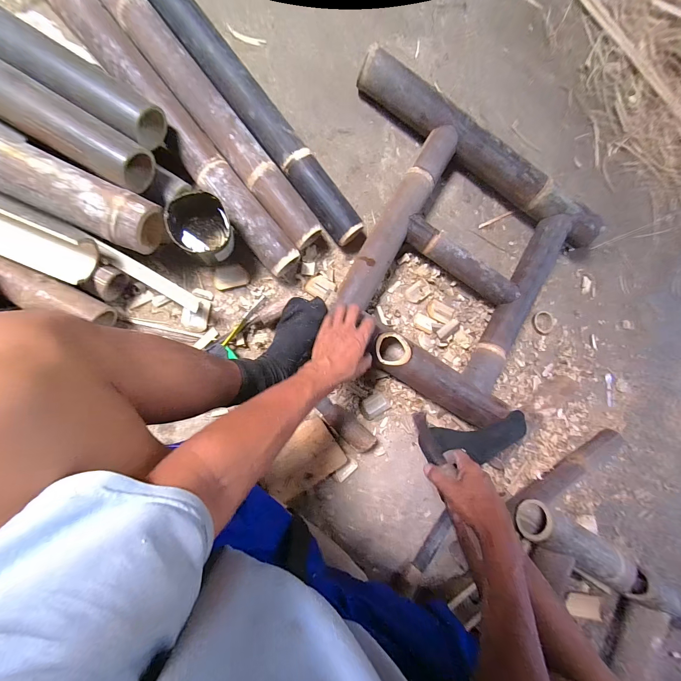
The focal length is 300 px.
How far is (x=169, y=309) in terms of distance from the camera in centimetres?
59.0

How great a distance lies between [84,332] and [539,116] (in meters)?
1.05

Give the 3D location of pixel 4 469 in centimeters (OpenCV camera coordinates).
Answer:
(-20.9, 8.0, 18.6)

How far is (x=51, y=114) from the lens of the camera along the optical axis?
1.413ft

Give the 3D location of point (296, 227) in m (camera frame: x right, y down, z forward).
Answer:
(-0.086, -0.217, 0.576)

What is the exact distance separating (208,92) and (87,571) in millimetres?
699

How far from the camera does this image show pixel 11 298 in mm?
481

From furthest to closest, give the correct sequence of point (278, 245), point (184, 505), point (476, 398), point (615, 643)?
point (615, 643) > point (476, 398) > point (278, 245) > point (184, 505)

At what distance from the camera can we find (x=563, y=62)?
2.607ft

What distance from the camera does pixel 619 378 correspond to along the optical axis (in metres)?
0.80

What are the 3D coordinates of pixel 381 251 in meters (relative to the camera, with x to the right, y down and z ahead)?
(0.083, -0.180, 0.603)

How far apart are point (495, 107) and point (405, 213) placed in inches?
16.73

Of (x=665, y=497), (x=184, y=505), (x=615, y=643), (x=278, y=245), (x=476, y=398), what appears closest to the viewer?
(x=184, y=505)

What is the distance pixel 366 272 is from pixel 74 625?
1.844 feet

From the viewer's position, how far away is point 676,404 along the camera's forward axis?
32.69 inches

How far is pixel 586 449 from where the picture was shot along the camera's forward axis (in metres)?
0.75

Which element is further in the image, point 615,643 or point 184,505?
point 615,643

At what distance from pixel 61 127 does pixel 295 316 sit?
1.427ft

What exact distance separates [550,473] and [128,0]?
1.28 m

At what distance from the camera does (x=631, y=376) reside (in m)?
0.81

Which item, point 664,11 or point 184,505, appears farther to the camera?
point 664,11

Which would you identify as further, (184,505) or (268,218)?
(268,218)

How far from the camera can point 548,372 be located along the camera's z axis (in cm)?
75.7
